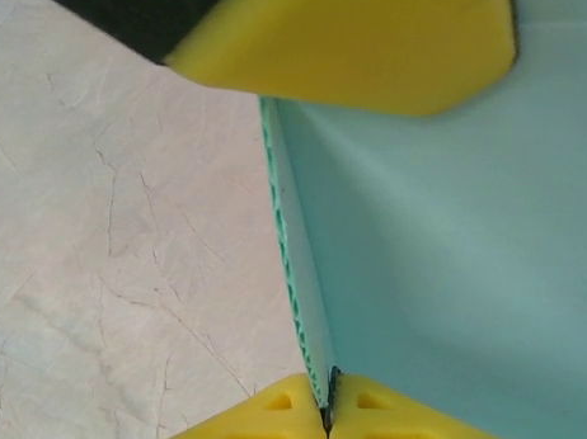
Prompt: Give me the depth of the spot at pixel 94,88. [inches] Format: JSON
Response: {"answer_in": 14.0}

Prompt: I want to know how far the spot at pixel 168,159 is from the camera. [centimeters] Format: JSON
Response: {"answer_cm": 29.4}

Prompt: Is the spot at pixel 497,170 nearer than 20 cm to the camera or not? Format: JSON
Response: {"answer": true}

